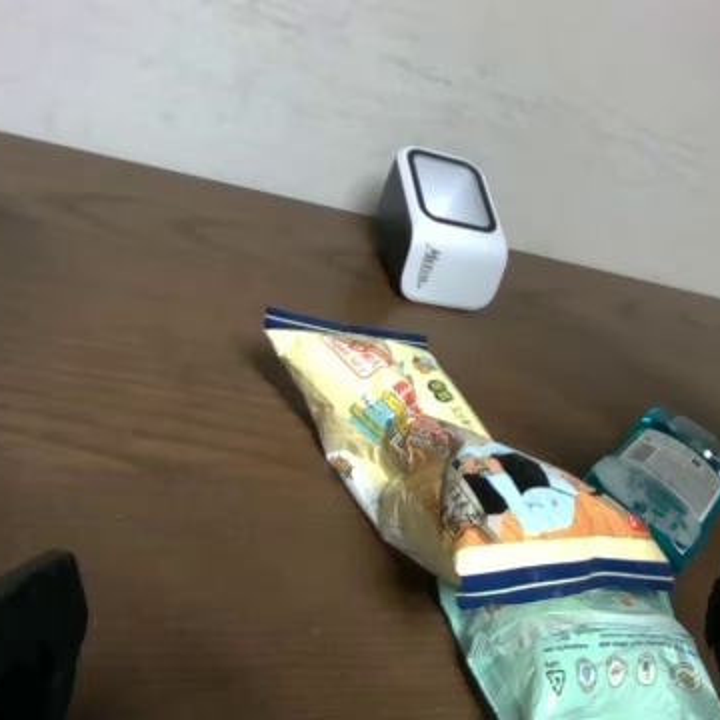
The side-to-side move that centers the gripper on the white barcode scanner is 0.037 m to the right.
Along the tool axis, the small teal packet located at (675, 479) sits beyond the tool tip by 0.239 m.
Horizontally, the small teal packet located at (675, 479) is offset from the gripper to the right.
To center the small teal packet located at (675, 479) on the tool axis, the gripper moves 0.165 m to the right and 0.156 m down.
